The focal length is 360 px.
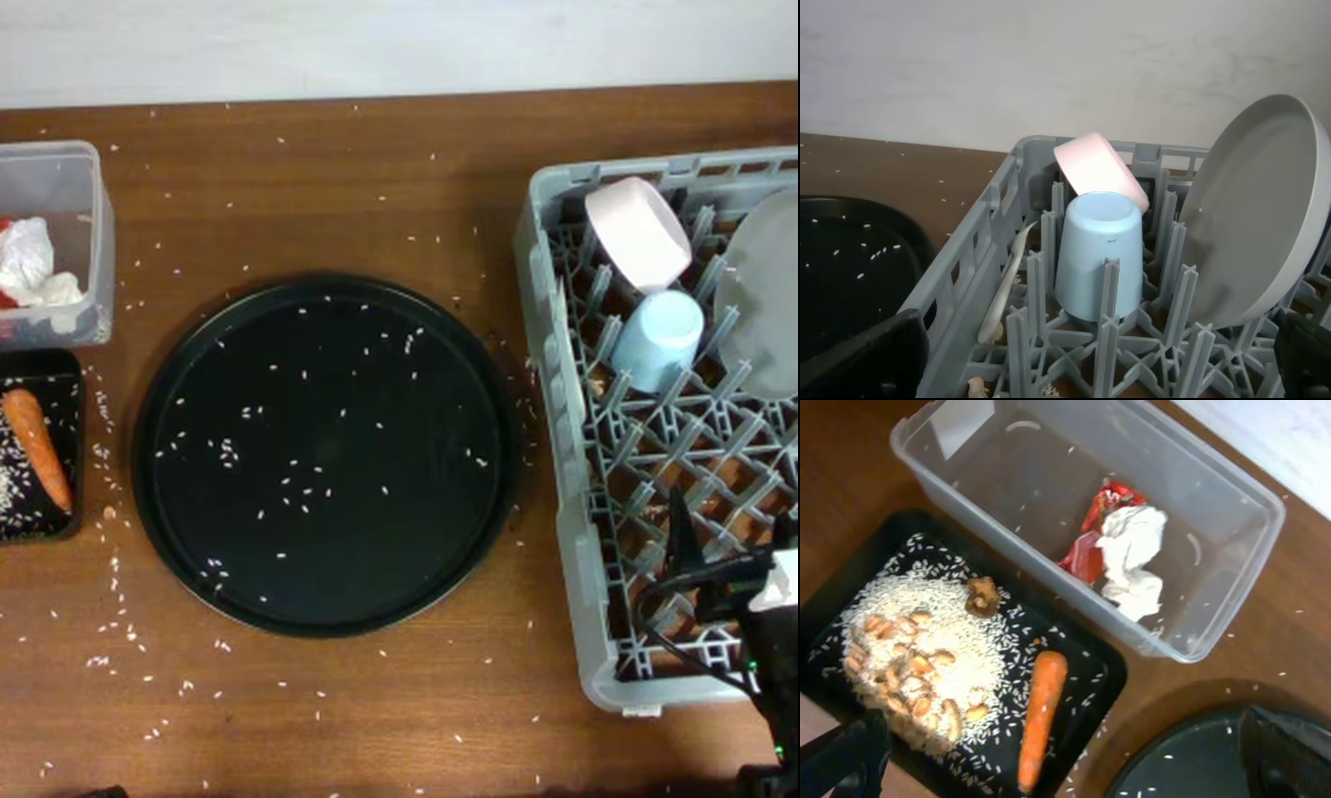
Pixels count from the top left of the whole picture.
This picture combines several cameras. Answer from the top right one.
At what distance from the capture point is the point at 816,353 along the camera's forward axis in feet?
0.94

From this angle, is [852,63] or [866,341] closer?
[866,341]

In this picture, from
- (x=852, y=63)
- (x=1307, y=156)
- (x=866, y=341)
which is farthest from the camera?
(x=852, y=63)

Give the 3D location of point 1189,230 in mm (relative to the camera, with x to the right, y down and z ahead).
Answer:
(126, 32, 354)

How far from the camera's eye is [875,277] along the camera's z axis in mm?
359

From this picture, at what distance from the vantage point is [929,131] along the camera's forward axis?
668 mm

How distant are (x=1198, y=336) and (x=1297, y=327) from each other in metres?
0.12

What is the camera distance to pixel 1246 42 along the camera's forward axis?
500 mm

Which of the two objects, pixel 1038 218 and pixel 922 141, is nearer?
pixel 1038 218

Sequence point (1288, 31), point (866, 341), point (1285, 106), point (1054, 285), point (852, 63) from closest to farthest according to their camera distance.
point (866, 341) → point (1285, 106) → point (1054, 285) → point (1288, 31) → point (852, 63)

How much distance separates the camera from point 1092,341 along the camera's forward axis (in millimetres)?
282

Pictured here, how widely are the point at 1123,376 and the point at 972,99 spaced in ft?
1.68

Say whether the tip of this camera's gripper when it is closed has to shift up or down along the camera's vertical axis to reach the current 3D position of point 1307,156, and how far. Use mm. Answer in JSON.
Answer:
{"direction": "up", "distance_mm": 61}

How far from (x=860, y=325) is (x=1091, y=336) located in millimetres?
190

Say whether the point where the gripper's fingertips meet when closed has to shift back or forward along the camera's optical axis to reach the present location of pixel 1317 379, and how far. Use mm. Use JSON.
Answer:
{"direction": "back", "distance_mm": 21}

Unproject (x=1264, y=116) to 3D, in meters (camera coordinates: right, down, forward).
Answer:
(0.162, -0.067, 0.278)

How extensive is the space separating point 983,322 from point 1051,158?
218 mm

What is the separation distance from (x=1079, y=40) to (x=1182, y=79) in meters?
0.17

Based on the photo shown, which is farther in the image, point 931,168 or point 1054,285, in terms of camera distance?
point 931,168

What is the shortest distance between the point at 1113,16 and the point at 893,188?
40.1 cm

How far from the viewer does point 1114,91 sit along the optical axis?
1.871 ft

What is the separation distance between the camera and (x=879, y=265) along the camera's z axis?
0.37 meters

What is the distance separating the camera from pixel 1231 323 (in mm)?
218

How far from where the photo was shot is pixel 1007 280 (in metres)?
0.32

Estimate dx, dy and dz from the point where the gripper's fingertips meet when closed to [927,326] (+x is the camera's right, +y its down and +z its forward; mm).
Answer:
(-92, 44, 134)

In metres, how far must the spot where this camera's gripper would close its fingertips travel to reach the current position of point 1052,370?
0.18

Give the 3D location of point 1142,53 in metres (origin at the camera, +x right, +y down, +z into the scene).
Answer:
(0.118, -0.221, 0.536)
